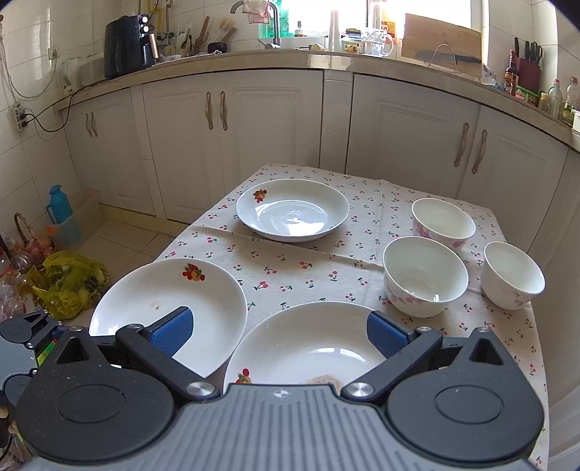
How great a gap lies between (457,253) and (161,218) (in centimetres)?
128.4

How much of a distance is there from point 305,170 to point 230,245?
0.30 meters

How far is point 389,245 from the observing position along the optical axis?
0.30 meters

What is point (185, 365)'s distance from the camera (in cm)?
23.8

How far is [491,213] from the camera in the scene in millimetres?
466

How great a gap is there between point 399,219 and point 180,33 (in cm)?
145.9

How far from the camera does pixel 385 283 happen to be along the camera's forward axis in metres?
0.29

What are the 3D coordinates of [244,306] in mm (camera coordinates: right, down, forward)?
(-37, 57, 265)

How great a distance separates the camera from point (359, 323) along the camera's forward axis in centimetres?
25.3

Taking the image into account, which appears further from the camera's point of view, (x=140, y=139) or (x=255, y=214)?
(x=140, y=139)

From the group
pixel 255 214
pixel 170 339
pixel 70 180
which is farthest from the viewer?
pixel 70 180

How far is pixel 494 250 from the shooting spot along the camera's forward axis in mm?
305

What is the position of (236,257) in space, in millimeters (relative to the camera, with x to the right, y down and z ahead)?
(-62, 12, 373)

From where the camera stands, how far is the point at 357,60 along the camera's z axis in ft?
1.83

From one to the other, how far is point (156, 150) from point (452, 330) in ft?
3.90

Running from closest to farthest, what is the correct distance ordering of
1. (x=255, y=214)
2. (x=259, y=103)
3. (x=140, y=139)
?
(x=255, y=214), (x=259, y=103), (x=140, y=139)

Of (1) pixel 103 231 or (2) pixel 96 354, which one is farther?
(1) pixel 103 231

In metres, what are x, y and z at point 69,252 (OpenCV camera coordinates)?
(-0.960, 0.016, 0.950)

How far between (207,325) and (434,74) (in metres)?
0.74

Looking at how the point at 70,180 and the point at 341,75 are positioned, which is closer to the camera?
the point at 341,75

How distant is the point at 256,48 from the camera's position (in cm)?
104.1

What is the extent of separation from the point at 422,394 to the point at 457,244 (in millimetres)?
350

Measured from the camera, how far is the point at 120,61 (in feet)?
2.69
